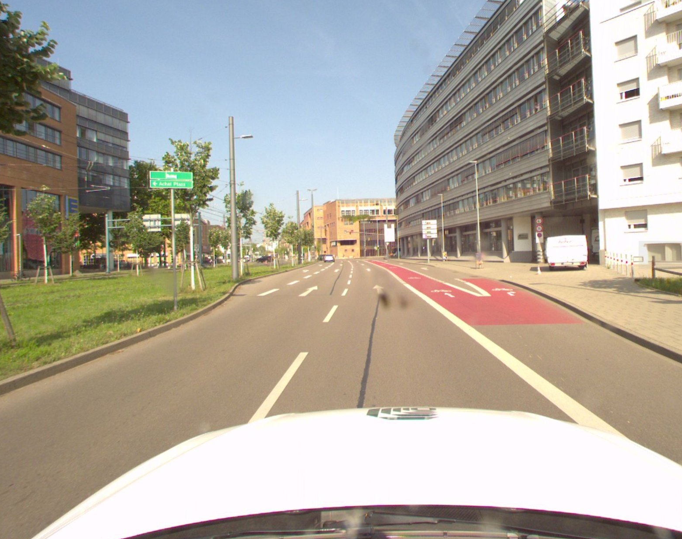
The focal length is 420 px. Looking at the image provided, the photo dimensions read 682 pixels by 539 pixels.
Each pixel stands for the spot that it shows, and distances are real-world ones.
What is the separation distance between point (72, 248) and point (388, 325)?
52.6 m

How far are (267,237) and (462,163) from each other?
23.8 metres

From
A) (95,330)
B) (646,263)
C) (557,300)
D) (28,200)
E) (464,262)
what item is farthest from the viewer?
(464,262)

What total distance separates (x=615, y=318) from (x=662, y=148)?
892 inches

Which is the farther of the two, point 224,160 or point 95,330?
point 224,160

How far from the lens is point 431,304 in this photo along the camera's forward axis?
1202 centimetres

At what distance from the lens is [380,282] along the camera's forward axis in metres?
22.9

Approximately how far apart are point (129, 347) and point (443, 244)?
50.1 meters

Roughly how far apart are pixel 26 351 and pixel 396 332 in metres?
5.63

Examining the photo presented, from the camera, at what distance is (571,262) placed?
23261mm

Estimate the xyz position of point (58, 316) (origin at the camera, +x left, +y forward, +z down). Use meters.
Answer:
(7.38, 12.47, 1.20)

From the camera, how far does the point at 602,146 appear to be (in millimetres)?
26526

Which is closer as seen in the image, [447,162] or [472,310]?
[472,310]

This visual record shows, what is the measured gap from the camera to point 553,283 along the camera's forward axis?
16.3 m

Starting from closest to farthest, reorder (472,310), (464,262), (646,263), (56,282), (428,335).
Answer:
(428,335), (472,310), (646,263), (56,282), (464,262)

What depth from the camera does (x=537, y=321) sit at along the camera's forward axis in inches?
343

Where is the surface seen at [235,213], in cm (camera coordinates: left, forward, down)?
(610, 2619, -331)

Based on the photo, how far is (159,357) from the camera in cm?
683

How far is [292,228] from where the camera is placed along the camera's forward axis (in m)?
51.7

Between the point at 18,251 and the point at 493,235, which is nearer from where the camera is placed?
the point at 18,251

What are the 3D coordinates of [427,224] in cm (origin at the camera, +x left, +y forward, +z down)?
(-1112, 5208, -555)

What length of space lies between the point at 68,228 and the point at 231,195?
3347 centimetres

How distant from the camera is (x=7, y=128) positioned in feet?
22.8
